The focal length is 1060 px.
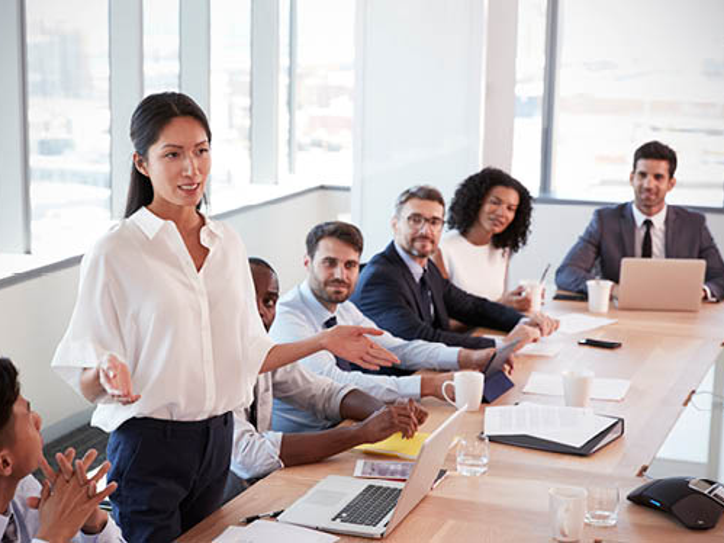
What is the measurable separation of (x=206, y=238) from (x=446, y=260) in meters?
2.60

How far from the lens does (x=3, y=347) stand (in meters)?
4.60

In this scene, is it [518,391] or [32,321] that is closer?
[518,391]

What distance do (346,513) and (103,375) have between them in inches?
24.7

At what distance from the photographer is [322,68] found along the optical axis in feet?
29.3

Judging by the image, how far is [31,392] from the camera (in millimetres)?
4797

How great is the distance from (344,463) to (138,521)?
60 cm

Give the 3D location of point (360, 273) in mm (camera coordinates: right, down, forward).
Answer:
(-6, 9, 4407)

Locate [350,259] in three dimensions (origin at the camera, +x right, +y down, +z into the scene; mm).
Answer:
(-39, -41, 3543)

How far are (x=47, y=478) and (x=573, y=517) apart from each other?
108 cm

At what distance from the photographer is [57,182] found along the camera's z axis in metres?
5.62

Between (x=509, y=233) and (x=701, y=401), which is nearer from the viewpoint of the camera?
(x=701, y=401)

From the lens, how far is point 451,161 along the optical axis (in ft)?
21.3

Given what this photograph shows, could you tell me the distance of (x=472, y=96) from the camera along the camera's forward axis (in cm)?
642

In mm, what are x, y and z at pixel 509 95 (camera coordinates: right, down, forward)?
(906, -1080, 6487)

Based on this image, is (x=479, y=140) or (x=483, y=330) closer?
(x=483, y=330)

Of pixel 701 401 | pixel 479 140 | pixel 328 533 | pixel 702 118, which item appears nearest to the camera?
pixel 328 533

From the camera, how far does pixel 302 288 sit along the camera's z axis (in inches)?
142

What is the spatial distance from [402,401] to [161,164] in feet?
3.14

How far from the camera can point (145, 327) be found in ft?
7.54

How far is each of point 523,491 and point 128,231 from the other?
3.65 ft

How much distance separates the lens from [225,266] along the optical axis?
2.43 metres

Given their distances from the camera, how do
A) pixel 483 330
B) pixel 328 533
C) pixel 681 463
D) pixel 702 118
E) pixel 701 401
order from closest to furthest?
1. pixel 328 533
2. pixel 681 463
3. pixel 701 401
4. pixel 483 330
5. pixel 702 118
